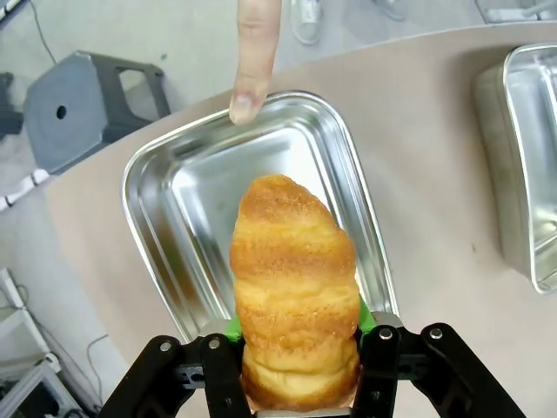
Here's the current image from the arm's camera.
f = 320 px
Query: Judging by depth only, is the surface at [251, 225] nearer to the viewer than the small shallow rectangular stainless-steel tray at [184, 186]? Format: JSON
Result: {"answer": true}
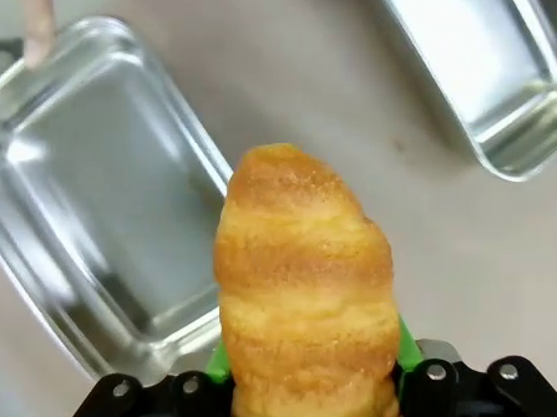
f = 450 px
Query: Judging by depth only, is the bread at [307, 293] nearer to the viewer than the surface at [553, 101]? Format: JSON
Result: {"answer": true}
